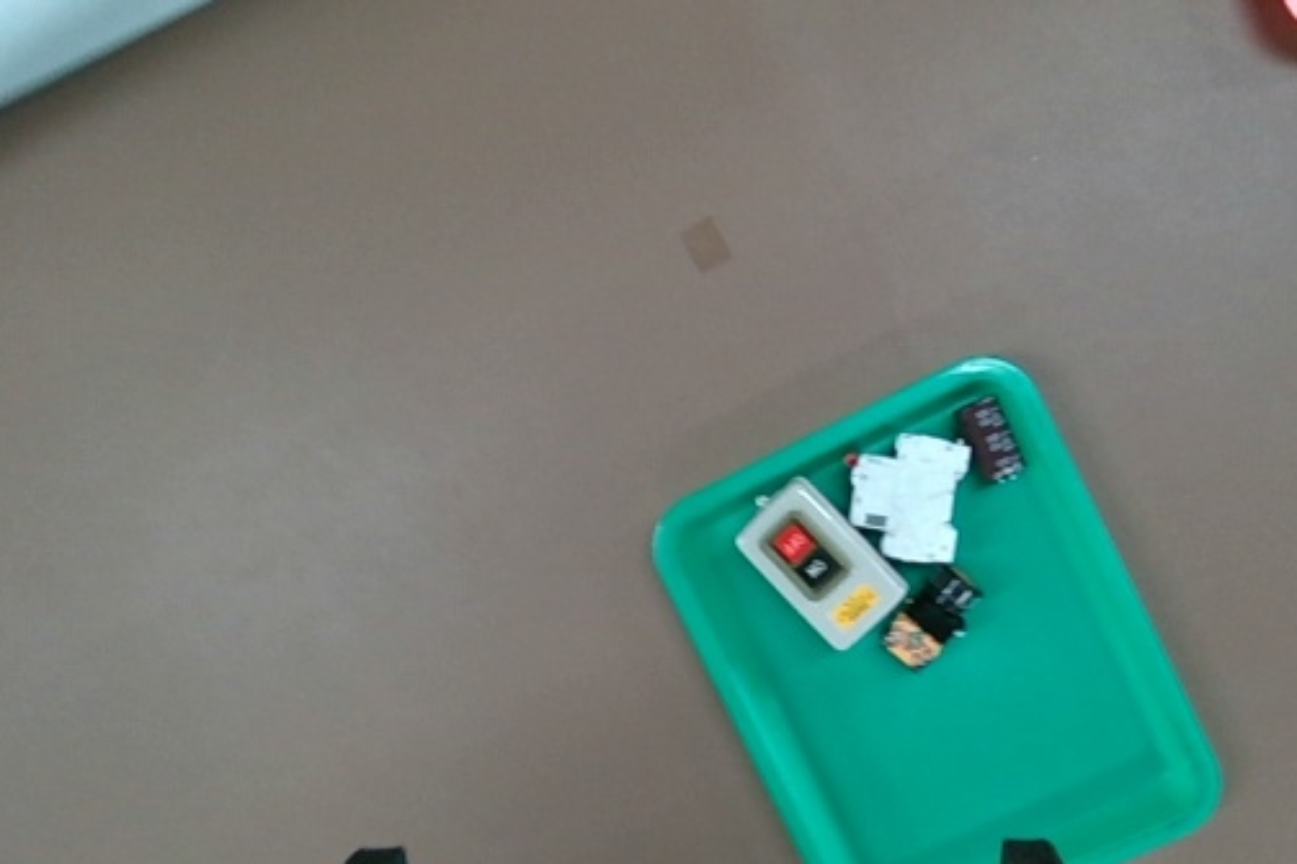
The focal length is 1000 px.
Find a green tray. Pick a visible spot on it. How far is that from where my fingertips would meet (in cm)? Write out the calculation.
Where the fingertips would meet: pixel (711, 863), depth ≈ 16.4 cm
Green tray: pixel (1055, 731), depth ≈ 65.1 cm
Ahead = object depth − fingertip depth = 65.1 − 16.4 = 48.7 cm
Right of the fingertips ≈ 19.4 cm
Down from the fingertips ≈ 9.8 cm
Straight-line distance = √(ahead² + right² + down²) = √(48.7² + 19.4² + 9.8²) = 53.3 cm
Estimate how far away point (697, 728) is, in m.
0.674
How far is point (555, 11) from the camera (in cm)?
64.0
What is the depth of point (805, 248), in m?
0.640
